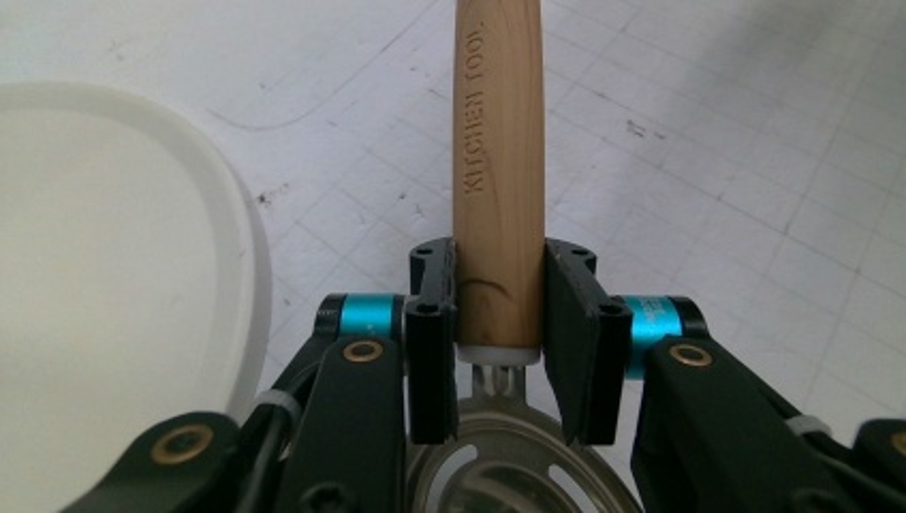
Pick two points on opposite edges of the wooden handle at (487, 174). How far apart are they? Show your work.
Physical span: about 1.8 cm
Edges: (454, 174), (541, 174)
Span in pixels = 541 - 454 = 87 px
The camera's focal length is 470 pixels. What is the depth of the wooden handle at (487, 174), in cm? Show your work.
Distance from the camera = focal length * physical span / span in pixels = 470 * 1.8 / 87 = 9.7 cm
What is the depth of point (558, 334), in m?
0.087
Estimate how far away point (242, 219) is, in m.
0.159
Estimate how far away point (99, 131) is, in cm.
17.6
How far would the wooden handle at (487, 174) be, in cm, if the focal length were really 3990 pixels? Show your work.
Distance from the camera = focal length * physical span / span in pixels = 3990 * 1.8 / 87 = 82.6 cm
